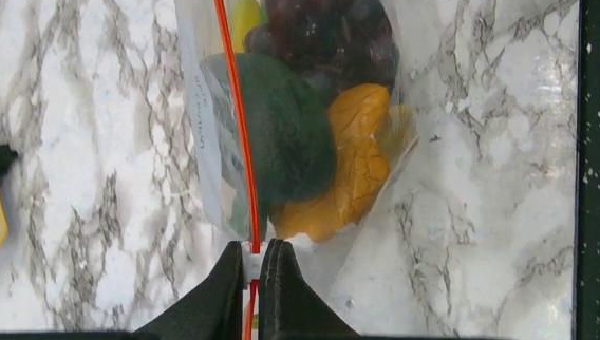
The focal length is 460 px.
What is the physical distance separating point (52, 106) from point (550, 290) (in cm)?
47.1

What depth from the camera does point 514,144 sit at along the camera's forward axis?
0.329 m

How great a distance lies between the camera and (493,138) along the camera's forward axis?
334mm

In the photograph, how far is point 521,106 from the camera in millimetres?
333

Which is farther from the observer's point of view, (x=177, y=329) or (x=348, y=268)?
(x=348, y=268)

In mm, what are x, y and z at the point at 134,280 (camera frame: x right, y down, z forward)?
(-147, 98, 395)

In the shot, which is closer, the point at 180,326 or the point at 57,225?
the point at 180,326

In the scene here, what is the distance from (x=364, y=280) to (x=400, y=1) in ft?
0.726

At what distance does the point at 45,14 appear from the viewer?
0.486 m

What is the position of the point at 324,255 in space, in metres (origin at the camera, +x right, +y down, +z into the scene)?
(0.019, 0.066, 0.352)

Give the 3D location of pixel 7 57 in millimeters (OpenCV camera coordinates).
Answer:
(-319, -123, 491)

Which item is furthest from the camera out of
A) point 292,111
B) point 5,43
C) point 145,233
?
point 5,43

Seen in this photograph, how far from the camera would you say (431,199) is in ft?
1.109

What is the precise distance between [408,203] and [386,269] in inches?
2.04

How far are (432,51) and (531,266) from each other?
0.565 ft

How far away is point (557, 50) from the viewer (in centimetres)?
33.4

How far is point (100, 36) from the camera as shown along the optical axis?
18.02 inches

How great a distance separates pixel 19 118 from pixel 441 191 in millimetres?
425

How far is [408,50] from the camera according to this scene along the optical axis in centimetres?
36.4

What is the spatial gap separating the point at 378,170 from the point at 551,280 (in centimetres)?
18.3

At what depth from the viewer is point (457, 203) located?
332mm

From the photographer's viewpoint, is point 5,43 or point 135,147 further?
point 5,43

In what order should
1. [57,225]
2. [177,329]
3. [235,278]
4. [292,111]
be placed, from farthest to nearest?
[57,225]
[292,111]
[235,278]
[177,329]
